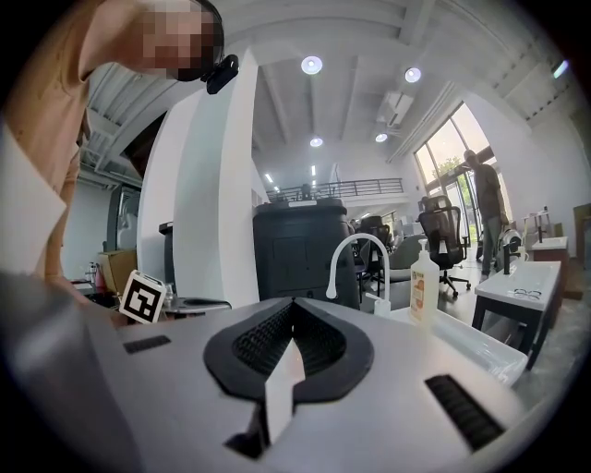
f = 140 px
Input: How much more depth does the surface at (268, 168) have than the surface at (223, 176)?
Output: Approx. 5.32 m.
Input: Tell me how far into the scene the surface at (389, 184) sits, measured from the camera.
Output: Approx. 5.35 m.
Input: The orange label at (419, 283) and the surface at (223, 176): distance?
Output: Approx. 0.74 m.
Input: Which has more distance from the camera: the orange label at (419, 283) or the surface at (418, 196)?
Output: The surface at (418, 196).
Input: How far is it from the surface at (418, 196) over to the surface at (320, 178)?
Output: Approx. 4.24 m.
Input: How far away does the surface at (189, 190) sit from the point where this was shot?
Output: Approx. 0.39 m.
